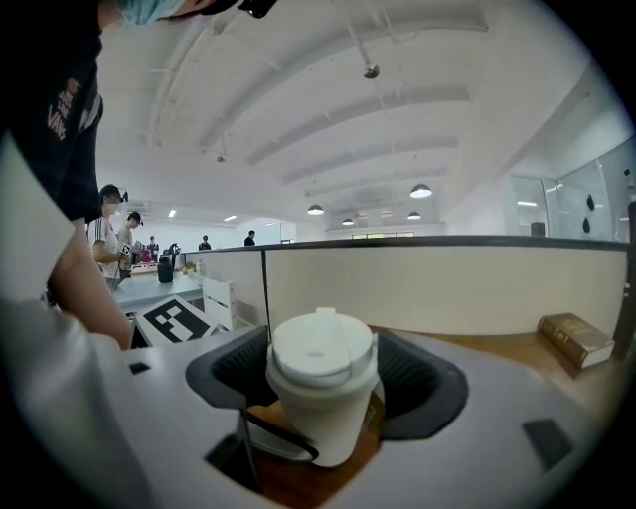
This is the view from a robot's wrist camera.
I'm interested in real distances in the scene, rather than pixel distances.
- point column 312, row 157 distance from point column 405, row 284: 4.40m.
- point column 361, row 166 observed depth: 3.91m.
- measured depth of point column 405, row 284: 0.41m.
- farther target (point column 302, row 179, point column 327, row 249): Point column 302, row 179.
- camera-to-point column 374, row 372 distance: 0.07m.
- lens-to-point column 336, row 153 distance: 3.56m.
- point column 312, row 157 distance from viewpoint: 3.74m.
